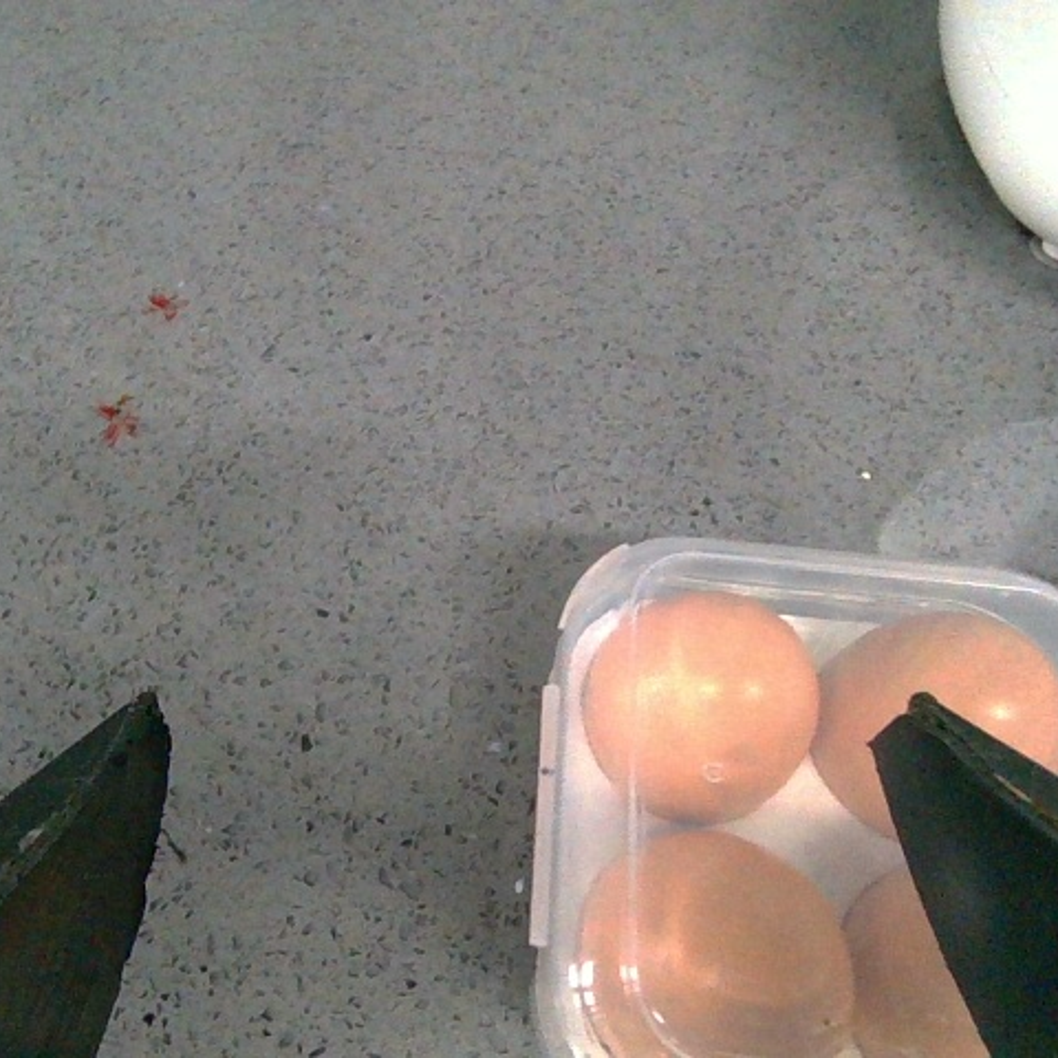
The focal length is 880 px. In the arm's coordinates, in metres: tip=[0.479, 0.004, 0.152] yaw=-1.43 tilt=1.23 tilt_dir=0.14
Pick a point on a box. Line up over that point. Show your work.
Box: at (631, 578)
Going straight down, the gripper lands at: (473, 960)
Gap right in the image ≈ 0.025 m
Gap up in the image ≈ 0.047 m
Image right, in the arm's axes = (cos(yaw), sin(yaw)) = (cos(-1.43), sin(-1.43)) = (0.140, -0.990)
Image up, in the arm's axes = (-sin(yaw), cos(yaw)) = (0.990, 0.140)
Move = gap right * image right + gap up * image up = 0.025 * (0.140, -0.990) + 0.047 * (0.990, 0.140) = (0.050, -0.018) m
New position = tip + move = (0.479, 0.004) + (0.050, -0.018) = (0.529, -0.014) m
Length of the move = sqrt(0.050^2 + (-0.018)^2) = 0.053 m
Lined up already (within 0.02 m)? 0.053 >= 0.02, so no
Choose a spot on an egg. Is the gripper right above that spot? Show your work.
Egg: at (699, 684)
Going straight down, the gripper lands at: (473, 960)
Gap right in the image ≈ 0.034 m
Gap up in the image ≈ 0.026 m
Image right, in the arm's axes = (cos(yaw), sin(yaw)) = (cos(-1.43), sin(-1.43)) = (0.140, -0.990)
Image up, in the arm's axes = (-sin(yaw), cos(yaw)) = (0.990, 0.140)
Move = gap right * image right + gap up * image up = 0.034 * (0.140, -0.990) + 0.026 * (0.990, 0.140) = (0.030, -0.030) m
New position = tip + move = (0.479, 0.004) + (0.030, -0.030) = (0.509, -0.026) m
Length of the move = sqrt(0.030^2 + (-0.030)^2) = 0.042 m
Lined up (within 0.02 m)? 0.042 >= 0.02, so no
